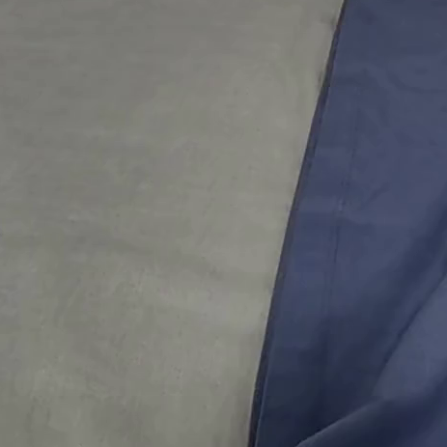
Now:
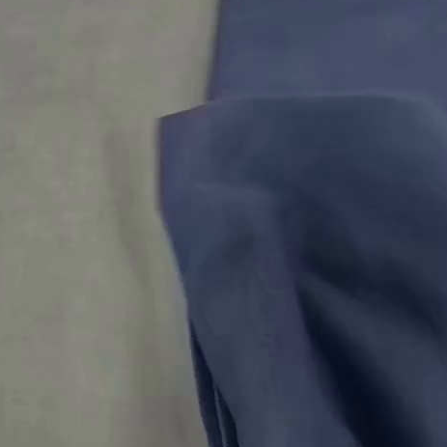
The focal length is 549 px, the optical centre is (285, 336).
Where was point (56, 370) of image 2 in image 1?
[242, 142]
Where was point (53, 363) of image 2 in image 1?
[241, 139]
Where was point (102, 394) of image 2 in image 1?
[267, 152]
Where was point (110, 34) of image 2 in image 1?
[274, 36]
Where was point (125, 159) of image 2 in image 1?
[284, 82]
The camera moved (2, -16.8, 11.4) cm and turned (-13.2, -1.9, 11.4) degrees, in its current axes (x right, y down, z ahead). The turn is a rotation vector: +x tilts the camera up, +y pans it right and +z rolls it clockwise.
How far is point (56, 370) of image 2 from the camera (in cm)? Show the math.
In image 1: (242, 142)
Lens distortion: too large to triangulate
Estimated depth ~ 13.8 cm
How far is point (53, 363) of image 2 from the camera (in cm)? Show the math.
In image 1: (241, 139)
Lens distortion: too large to triangulate
Estimated depth ~ 13.8 cm
